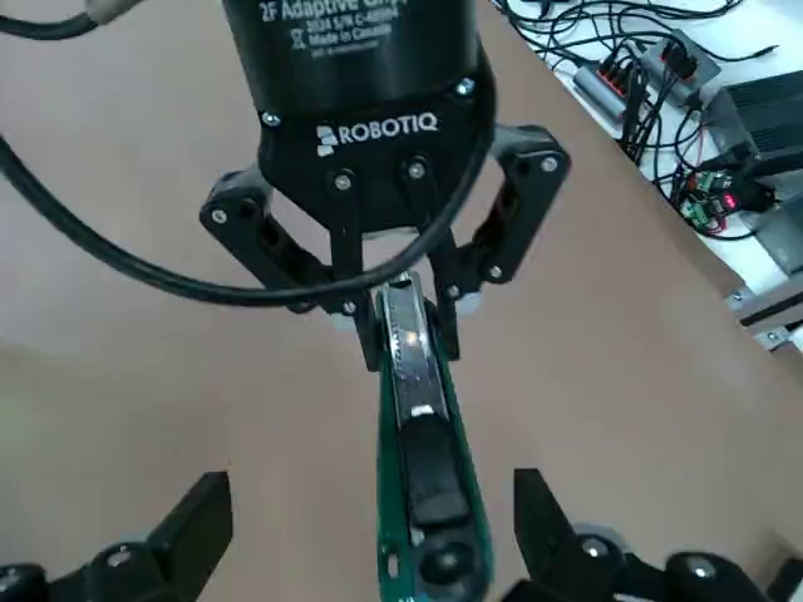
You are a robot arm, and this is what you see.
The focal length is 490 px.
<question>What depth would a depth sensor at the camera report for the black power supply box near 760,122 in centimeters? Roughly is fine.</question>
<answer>63 centimetres</answer>
